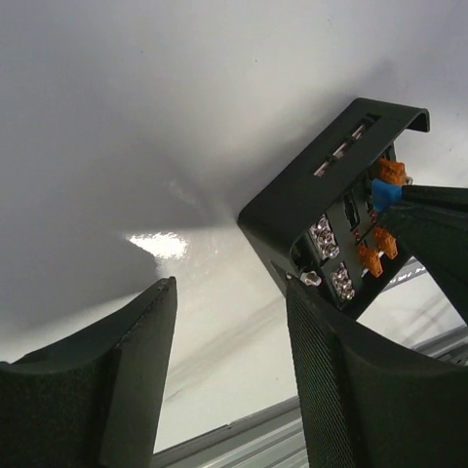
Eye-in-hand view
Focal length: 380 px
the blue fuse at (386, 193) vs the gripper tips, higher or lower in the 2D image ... higher
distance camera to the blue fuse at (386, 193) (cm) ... 16.4
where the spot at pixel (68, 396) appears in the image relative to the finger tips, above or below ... below
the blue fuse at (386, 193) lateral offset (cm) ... right: 7.3
